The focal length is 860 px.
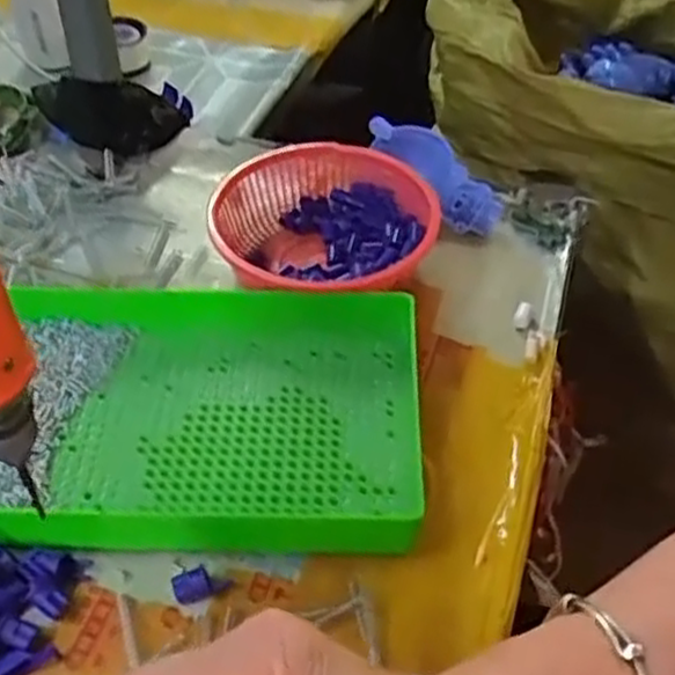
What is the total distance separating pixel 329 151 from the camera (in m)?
0.56

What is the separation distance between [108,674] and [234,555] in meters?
0.07

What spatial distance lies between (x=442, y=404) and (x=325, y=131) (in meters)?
1.38

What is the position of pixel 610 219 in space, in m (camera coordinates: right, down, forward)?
(0.197, -0.085, 0.620)

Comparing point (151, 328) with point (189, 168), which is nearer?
point (151, 328)

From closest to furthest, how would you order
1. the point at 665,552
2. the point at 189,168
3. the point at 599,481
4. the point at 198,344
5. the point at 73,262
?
the point at 665,552 < the point at 198,344 < the point at 73,262 < the point at 189,168 < the point at 599,481

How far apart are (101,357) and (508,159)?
0.37 meters

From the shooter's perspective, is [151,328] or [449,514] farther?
[151,328]

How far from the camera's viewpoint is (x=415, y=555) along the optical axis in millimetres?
399

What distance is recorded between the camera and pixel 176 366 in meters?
0.47

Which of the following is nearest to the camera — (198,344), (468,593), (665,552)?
(665,552)

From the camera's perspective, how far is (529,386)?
0.48 metres

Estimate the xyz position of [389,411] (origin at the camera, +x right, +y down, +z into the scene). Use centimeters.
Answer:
(2.7, 3.9, 45.2)

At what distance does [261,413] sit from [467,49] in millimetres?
380

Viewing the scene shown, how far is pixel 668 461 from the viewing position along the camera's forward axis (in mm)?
694

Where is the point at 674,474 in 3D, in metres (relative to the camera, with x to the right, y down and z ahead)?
(0.273, 0.111, 0.700)

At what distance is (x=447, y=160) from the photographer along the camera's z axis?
1.867 ft

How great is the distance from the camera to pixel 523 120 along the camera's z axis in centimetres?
64.5

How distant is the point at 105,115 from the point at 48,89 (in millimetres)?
61

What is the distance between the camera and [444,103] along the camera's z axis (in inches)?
28.91

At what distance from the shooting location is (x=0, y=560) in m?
0.39

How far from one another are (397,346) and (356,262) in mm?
68

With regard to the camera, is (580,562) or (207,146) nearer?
(207,146)
